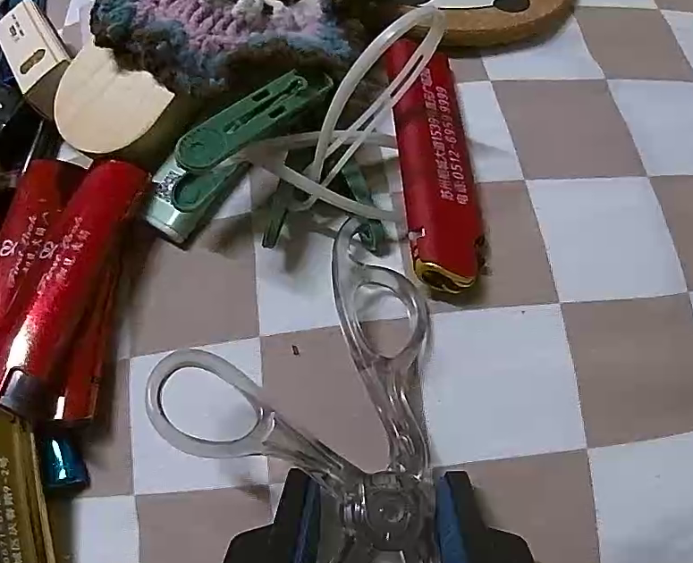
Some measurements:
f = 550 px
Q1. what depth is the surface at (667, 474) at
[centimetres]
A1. The camera is 12.3cm from the surface at (667, 474).

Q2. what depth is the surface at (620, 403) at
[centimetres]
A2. The camera is 13.2cm from the surface at (620, 403).

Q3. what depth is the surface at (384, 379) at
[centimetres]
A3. The camera is 13.8cm from the surface at (384, 379).

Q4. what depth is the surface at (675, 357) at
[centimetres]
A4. The camera is 13.4cm from the surface at (675, 357).

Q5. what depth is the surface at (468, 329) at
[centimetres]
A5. The camera is 14.3cm from the surface at (468, 329).

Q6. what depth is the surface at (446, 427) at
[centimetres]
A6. The camera is 13.5cm from the surface at (446, 427).

